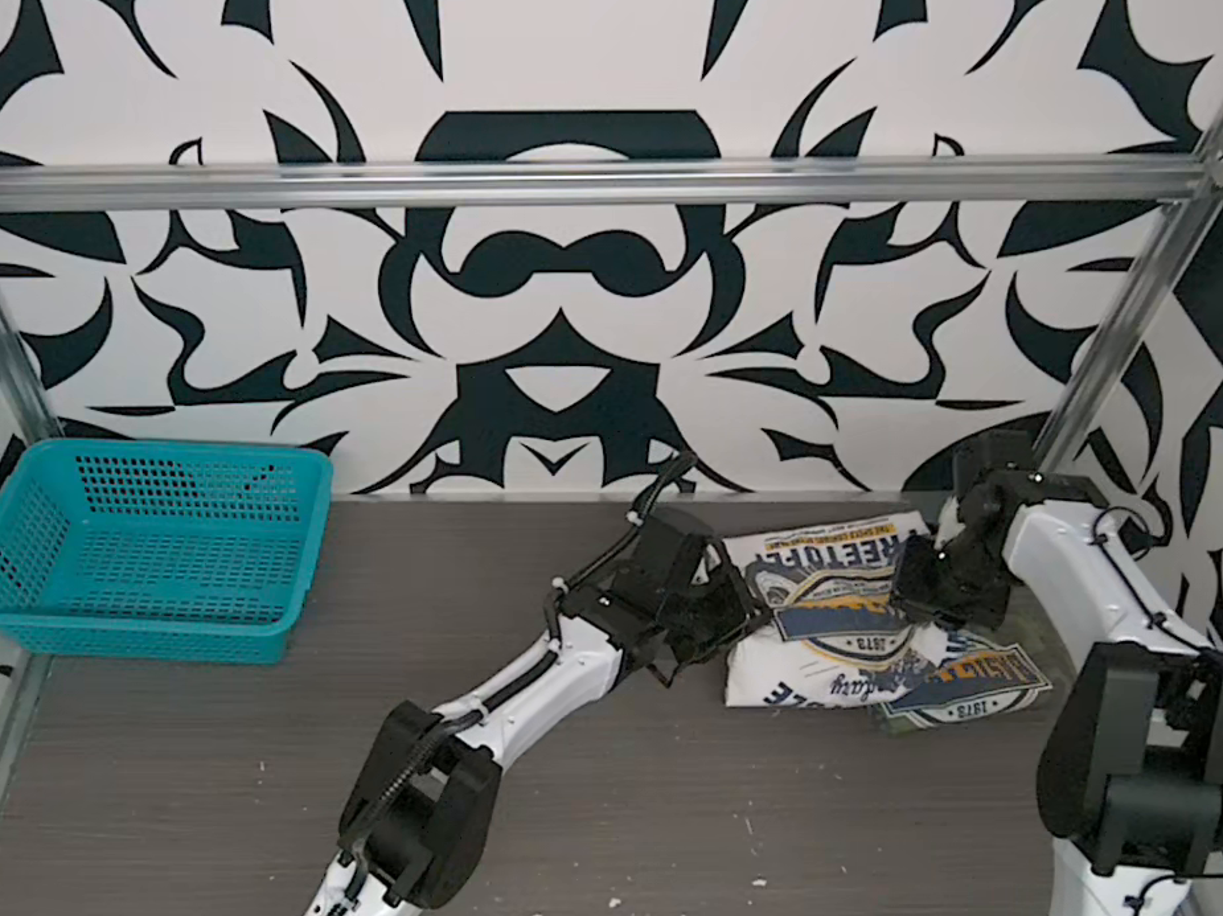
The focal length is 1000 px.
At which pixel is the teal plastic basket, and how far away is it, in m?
(156, 550), 1.184 m
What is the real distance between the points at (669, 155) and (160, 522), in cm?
69.9
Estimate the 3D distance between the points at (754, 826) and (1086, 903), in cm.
37.3
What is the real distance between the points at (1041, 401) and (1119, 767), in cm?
72.4
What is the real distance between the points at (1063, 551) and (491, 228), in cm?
61.6
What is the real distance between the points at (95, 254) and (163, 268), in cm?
6.9
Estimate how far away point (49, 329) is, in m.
1.093
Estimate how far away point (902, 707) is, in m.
0.993
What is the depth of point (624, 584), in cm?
88.8
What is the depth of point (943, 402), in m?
1.182
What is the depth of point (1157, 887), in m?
0.599
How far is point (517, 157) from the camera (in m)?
0.947
